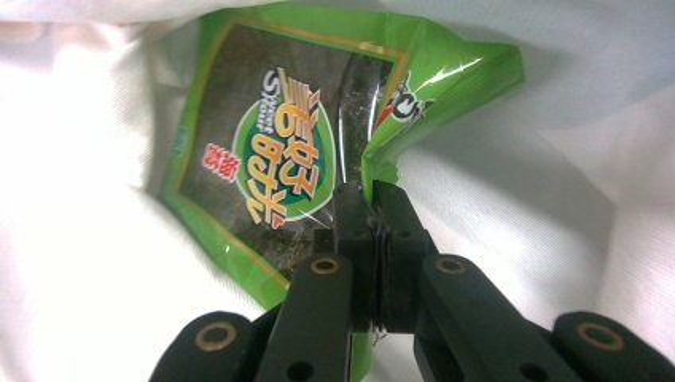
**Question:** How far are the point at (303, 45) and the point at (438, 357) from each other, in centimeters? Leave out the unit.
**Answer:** 9.3

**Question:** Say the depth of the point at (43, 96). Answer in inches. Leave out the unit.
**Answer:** 6.0

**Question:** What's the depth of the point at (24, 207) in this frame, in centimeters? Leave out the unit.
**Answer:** 14.1

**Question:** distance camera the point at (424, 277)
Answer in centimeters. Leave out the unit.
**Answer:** 6.9

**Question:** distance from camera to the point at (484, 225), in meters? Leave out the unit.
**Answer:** 0.134

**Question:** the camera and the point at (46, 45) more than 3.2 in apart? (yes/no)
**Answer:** Yes.

